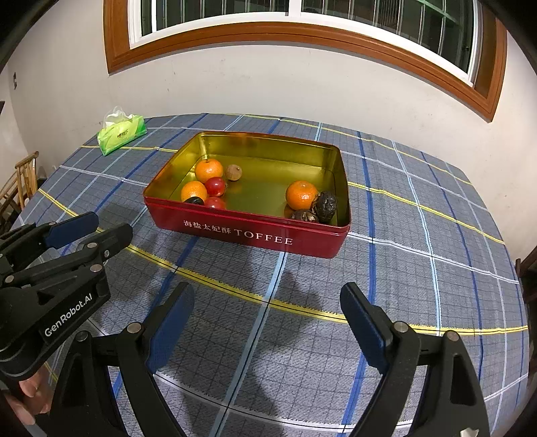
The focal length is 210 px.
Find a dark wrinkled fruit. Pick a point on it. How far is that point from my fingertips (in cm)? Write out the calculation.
Where the fingertips would meet: pixel (268, 285), depth ≈ 12.9 cm
Dark wrinkled fruit: pixel (325, 204), depth ≈ 23.0 cm
Forward = object depth - fingertip depth = 23.0 - 12.9 = 10.1 cm
Right of the fingertips ≈ 6.6 cm
Down from the fingertips ≈ -6.4 cm
Distance = √(forward² + right² + down²) = √(10.1² + 6.6² + (-6.4)²) = 13.7 cm
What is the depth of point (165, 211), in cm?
21.5
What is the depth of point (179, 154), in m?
0.28
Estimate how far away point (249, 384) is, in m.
0.14
